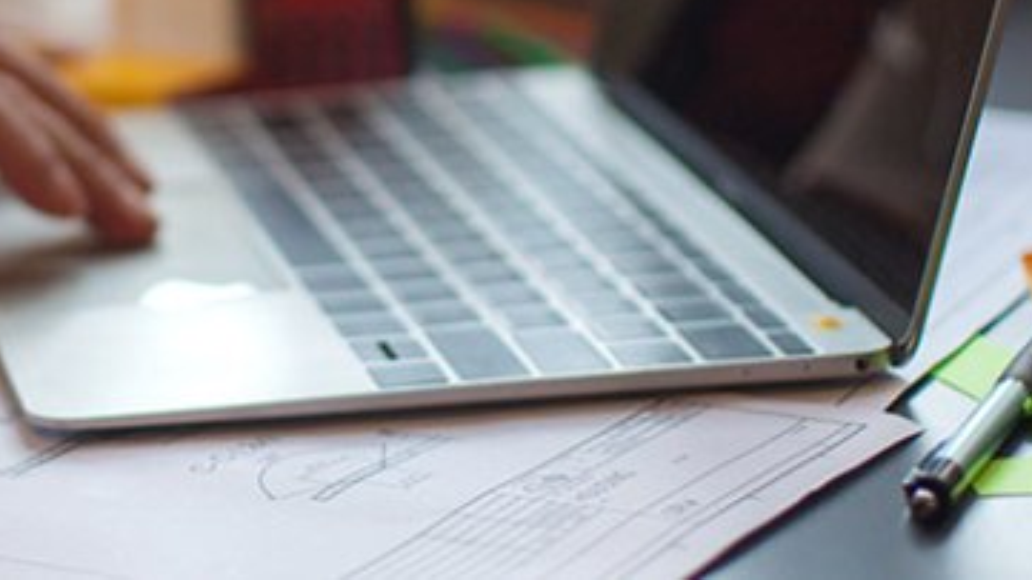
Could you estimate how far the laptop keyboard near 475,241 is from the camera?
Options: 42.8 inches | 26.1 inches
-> 42.8 inches
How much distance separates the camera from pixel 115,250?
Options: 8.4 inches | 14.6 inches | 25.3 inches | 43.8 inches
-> 43.8 inches
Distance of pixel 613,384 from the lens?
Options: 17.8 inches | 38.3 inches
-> 38.3 inches
